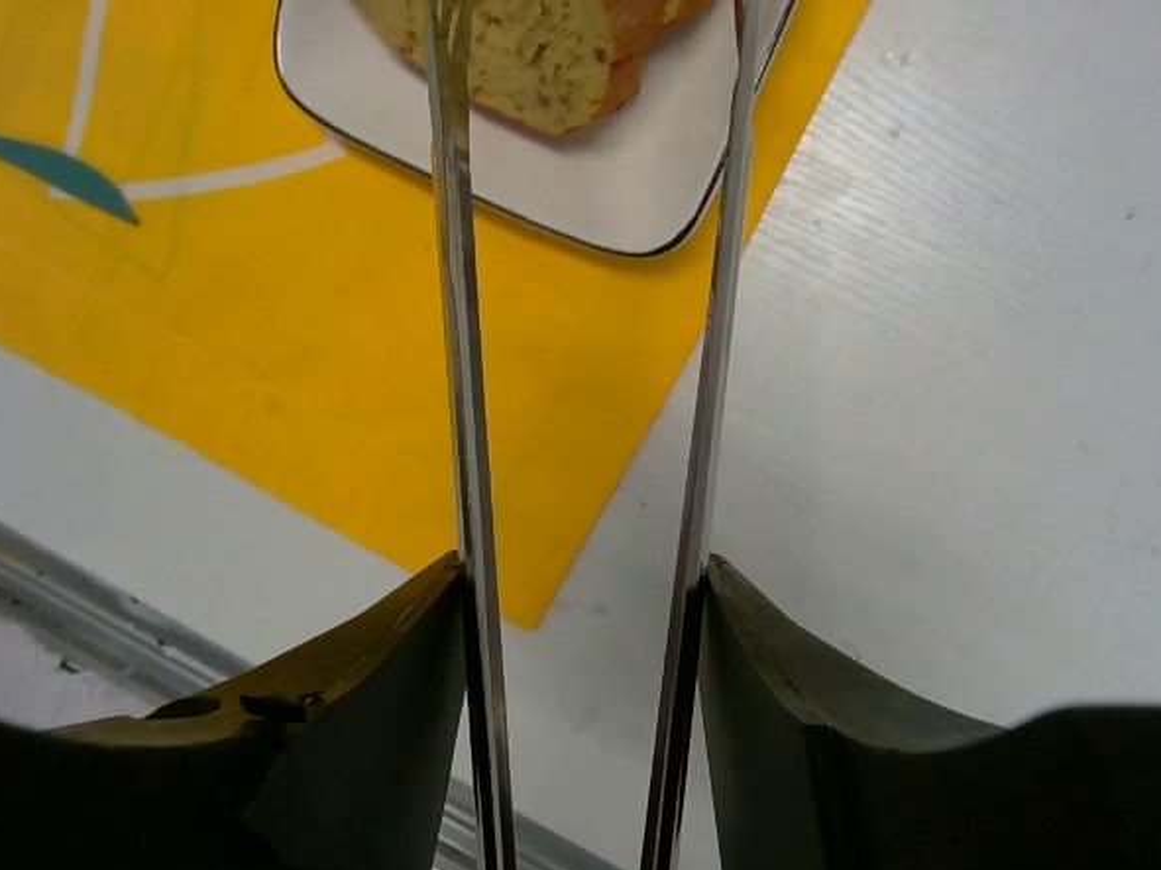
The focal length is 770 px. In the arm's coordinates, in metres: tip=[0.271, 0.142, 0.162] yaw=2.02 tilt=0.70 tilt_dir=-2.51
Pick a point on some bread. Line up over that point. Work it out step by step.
Bread: pixel (552, 63)
Where the gripper would land: (661, 449)
Offset right in the image: about -0.029 m
Offset up in the image: about 0.123 m
Image right, in the arm's axes = (cos(yaw), sin(yaw)) = (cos(2.02), sin(2.02)) = (-0.434, 0.901)
Image up, in the arm's axes = (-sin(yaw), cos(yaw)) = (-0.901, -0.434)
Move = offset right * image right + offset up * image up = -0.029 * (-0.434, 0.901) + 0.123 * (-0.901, -0.434) = (-0.098, -0.080) m
New position = tip + move = (0.271, 0.142) + (-0.098, -0.080) = (0.173, 0.062) m
Length of the move = sqrt((-0.098)^2 + (-0.080)^2) = 0.127 m
Lined up already (within 0.02 m)? 0.127 >= 0.02, so no
